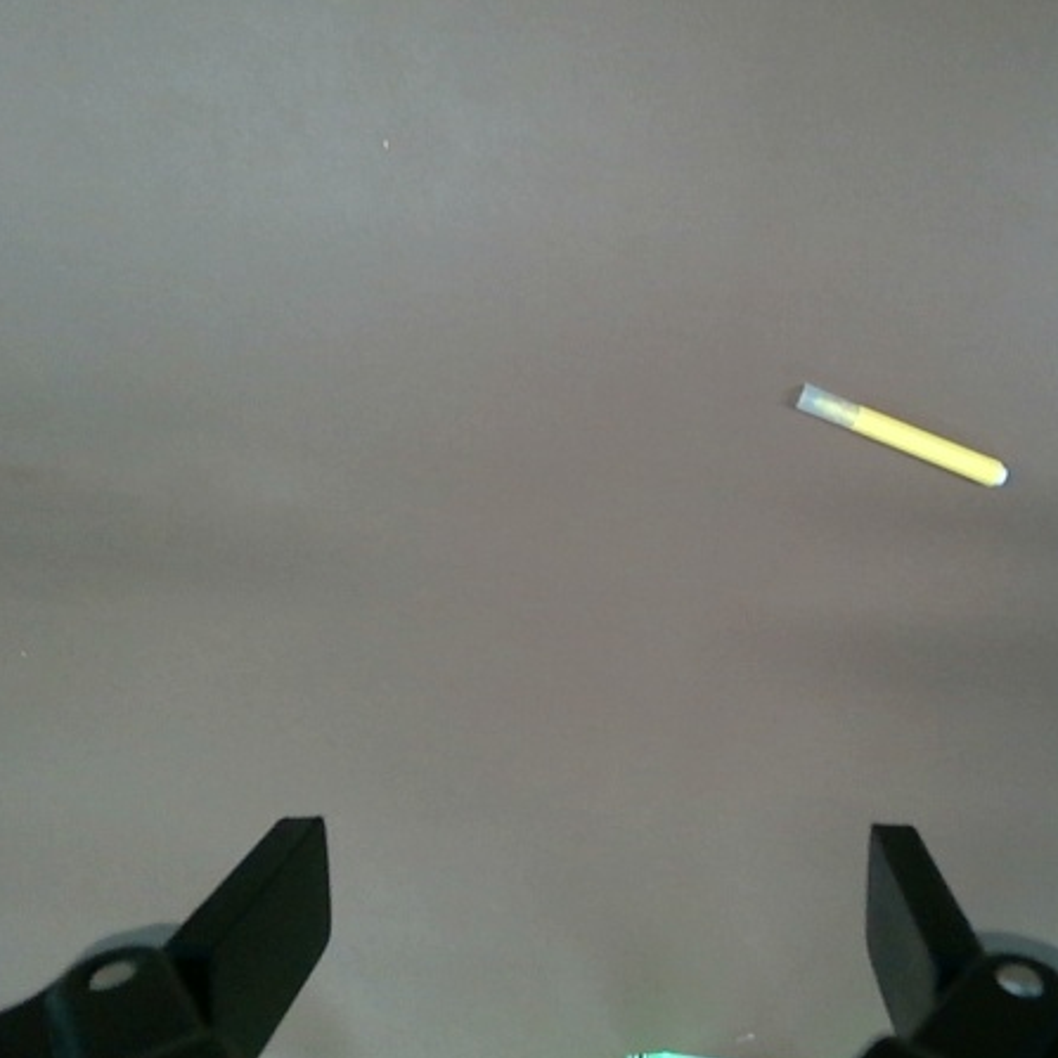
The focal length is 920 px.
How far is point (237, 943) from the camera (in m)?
0.117
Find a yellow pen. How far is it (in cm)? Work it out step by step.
Pixel: (817, 401)
Opposite edges: (800, 394), (1008, 480)
Span in the image = √((1008 - 800)² + (480 - 394)²) = 225 px
Real span ≈ 13.6 cm
Distance = focal length × real span / span in the image = 920 × 13.6 / 225 = 55.6 cm
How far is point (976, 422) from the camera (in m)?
0.552
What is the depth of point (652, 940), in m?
0.654
